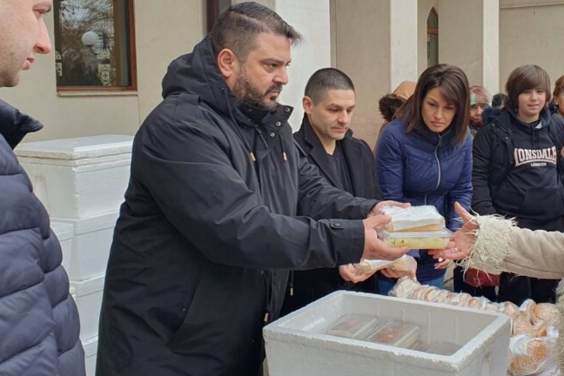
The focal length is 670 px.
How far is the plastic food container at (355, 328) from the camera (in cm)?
226.6
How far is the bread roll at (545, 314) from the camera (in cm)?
279.9
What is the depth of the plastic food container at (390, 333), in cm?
219.3
